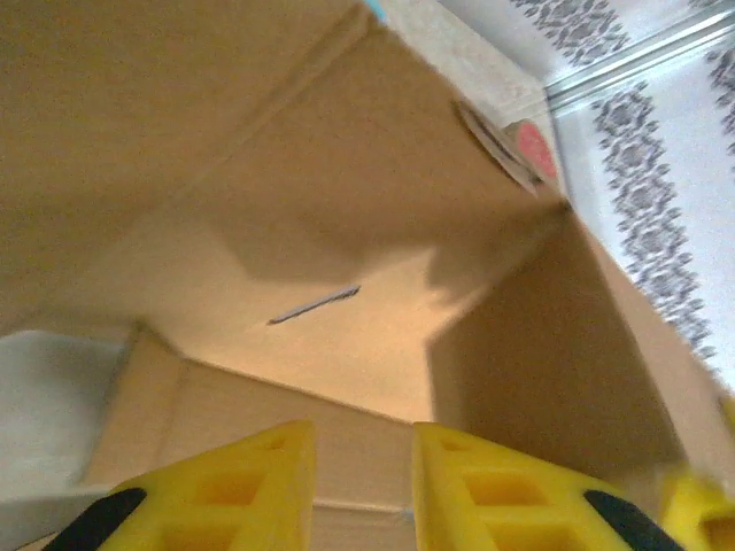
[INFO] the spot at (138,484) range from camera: 0.065 meters
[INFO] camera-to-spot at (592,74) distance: 0.617 meters
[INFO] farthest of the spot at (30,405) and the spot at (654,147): the spot at (654,147)
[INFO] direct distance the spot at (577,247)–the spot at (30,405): 0.163 meters
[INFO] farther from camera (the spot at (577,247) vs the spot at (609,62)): the spot at (609,62)
